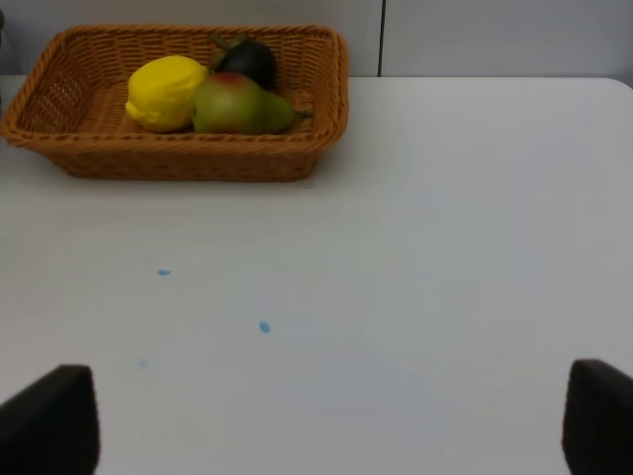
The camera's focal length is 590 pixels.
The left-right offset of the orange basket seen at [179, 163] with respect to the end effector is 12 cm to the left.
